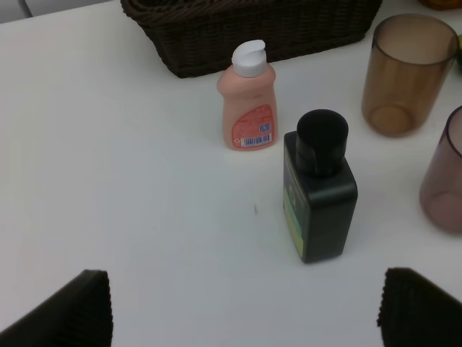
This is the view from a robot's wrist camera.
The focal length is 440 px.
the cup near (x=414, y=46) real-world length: 11.2 centimeters
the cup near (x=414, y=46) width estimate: 6.4 centimeters
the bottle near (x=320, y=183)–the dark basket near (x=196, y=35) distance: 25.1 centimeters
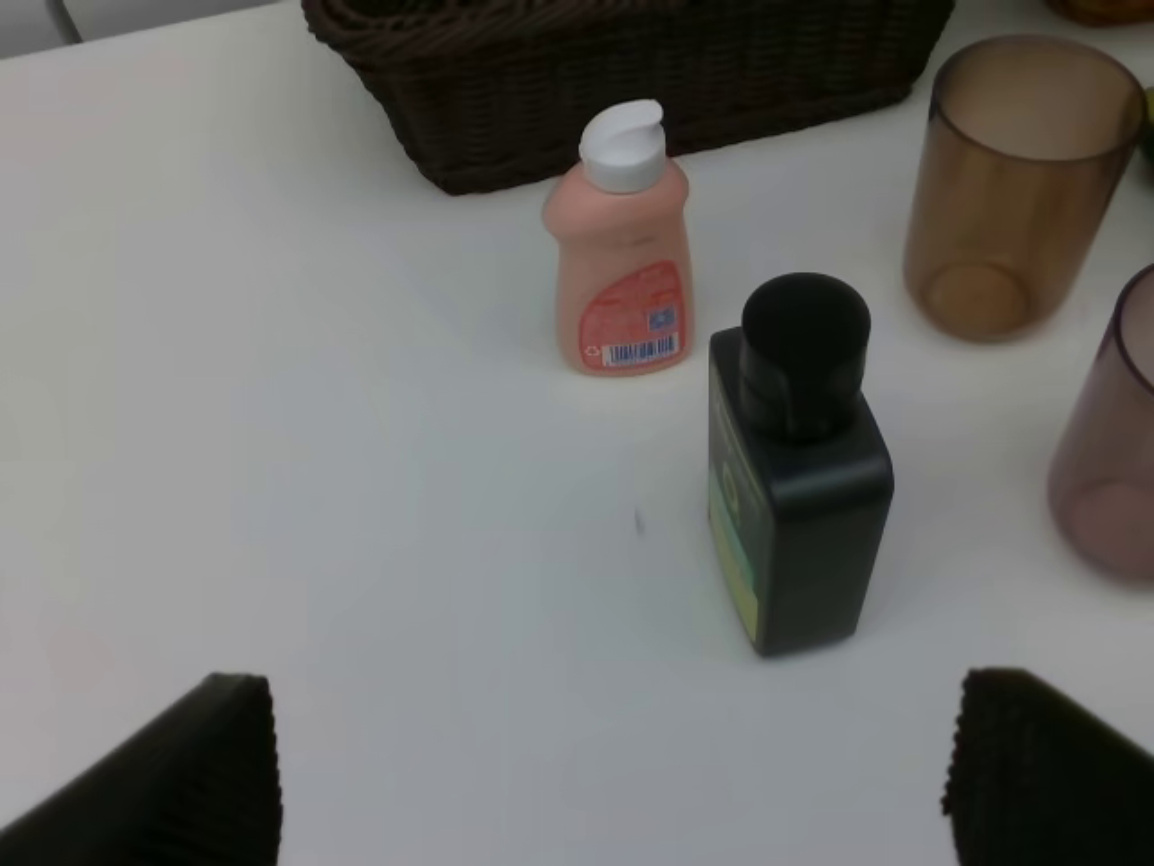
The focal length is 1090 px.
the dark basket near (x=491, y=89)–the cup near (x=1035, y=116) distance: 21.5 centimeters
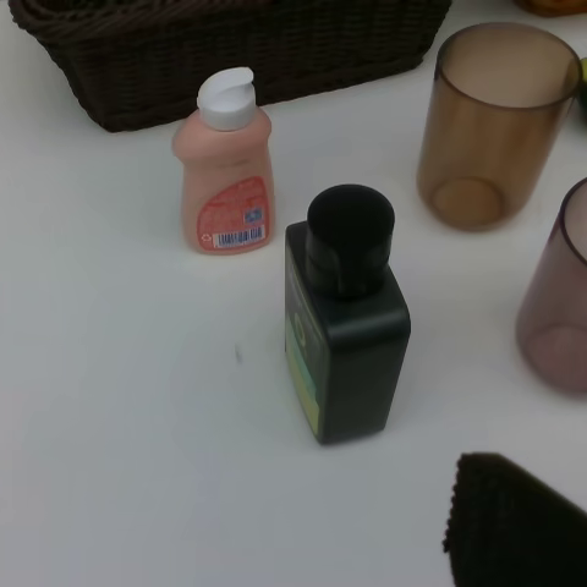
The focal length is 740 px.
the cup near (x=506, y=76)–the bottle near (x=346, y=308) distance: 20.6 centimeters
